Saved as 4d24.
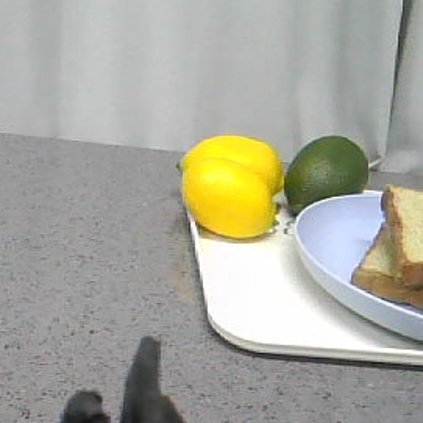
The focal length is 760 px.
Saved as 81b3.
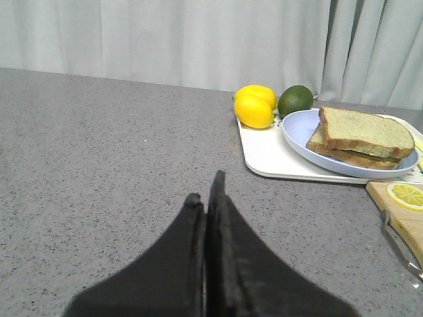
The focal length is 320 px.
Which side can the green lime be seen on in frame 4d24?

Right.

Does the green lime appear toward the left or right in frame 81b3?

Right.

